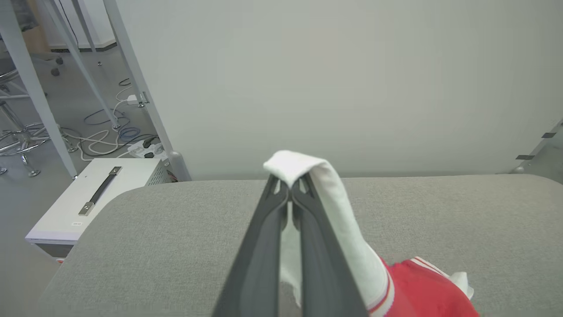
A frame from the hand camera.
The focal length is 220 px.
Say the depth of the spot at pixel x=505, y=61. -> 470 mm
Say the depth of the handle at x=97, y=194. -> 656 mm
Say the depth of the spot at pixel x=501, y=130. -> 596 mm
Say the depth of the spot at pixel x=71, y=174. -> 912 mm
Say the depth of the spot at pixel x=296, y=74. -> 515 mm
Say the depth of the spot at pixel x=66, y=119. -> 1315 mm
